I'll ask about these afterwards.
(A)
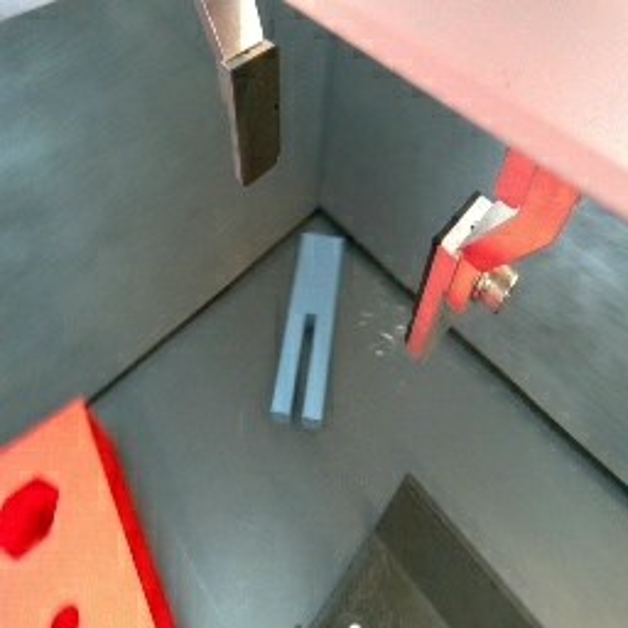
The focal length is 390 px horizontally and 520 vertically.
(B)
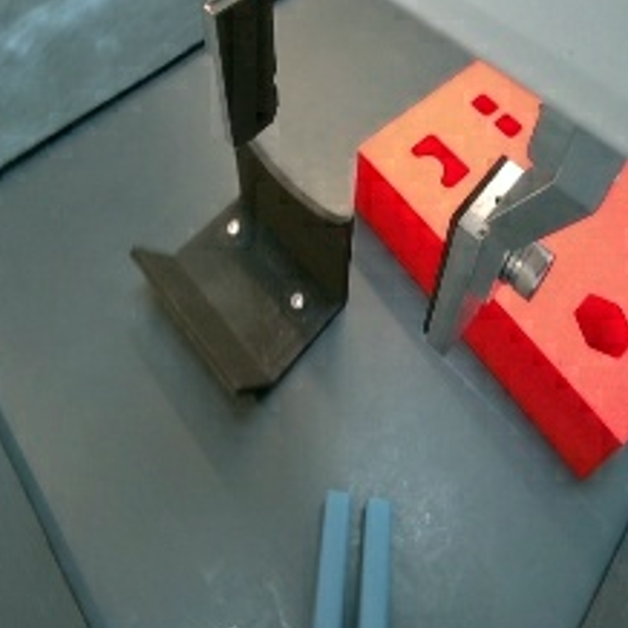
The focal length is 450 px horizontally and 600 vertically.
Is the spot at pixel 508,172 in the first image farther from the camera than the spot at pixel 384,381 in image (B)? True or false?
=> false
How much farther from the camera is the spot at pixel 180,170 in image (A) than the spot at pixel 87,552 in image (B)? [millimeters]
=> 61 mm
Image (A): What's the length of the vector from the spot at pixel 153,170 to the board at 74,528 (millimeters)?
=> approximately 212 mm
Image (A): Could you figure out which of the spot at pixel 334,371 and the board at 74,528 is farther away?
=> the spot at pixel 334,371
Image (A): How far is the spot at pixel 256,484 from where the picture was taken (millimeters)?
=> approximately 285 mm
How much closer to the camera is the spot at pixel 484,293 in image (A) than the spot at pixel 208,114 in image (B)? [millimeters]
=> 334 mm
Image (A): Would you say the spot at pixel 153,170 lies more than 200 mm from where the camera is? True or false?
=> true
